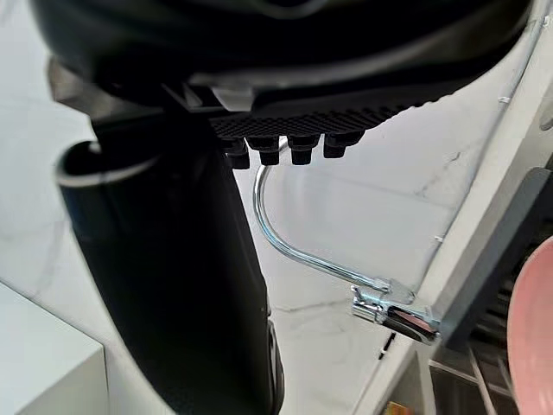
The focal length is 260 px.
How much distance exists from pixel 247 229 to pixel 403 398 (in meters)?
0.45

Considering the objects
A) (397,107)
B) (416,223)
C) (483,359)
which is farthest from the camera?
(416,223)

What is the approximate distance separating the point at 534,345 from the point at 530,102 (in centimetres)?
25.6

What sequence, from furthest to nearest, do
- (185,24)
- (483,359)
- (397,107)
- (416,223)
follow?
(416,223), (483,359), (397,107), (185,24)

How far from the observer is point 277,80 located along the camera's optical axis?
0.05 meters

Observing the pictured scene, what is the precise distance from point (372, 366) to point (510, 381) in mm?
298

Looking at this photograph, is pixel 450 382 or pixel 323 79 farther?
pixel 450 382

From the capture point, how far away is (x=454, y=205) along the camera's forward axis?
0.39 meters

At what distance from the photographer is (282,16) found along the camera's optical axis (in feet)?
0.12

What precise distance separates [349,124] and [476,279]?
0.967ft

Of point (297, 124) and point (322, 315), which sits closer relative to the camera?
point (297, 124)

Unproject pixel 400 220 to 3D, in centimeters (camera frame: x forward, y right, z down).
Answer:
(42.4, 19.2, 1.6)

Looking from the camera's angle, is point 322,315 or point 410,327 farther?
point 322,315

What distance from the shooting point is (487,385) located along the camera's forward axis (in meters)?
0.27

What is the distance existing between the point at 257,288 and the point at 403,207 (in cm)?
40.3

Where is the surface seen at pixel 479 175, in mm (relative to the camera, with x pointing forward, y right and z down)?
(363, 273, -48)

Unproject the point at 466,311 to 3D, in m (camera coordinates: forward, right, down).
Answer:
(0.279, 0.196, 0.108)

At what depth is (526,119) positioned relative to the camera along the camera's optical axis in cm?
29.1

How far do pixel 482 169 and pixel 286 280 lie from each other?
0.37 m

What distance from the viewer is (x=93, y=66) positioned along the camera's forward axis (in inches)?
1.67

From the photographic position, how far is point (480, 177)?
0.36 m

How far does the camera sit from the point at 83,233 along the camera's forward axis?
4.6cm

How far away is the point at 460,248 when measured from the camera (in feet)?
1.14
